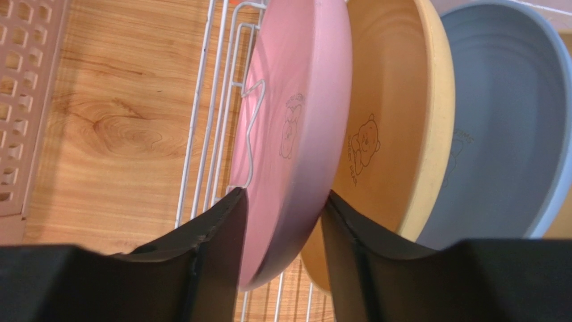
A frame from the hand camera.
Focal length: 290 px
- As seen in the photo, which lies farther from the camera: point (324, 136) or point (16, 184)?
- Point (16, 184)
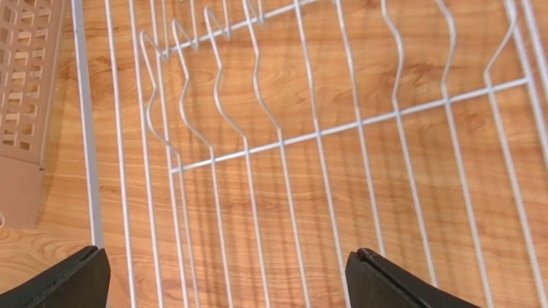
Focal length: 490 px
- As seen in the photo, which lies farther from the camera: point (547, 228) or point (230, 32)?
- Point (230, 32)
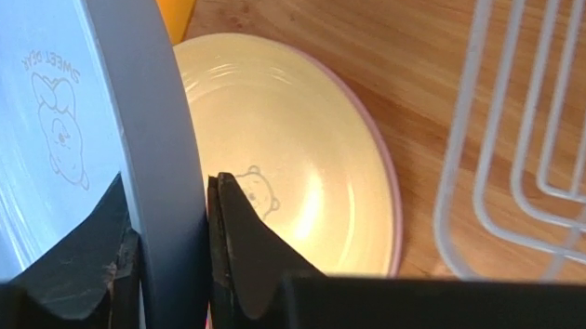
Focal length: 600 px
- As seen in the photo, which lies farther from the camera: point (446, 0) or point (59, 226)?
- Point (446, 0)
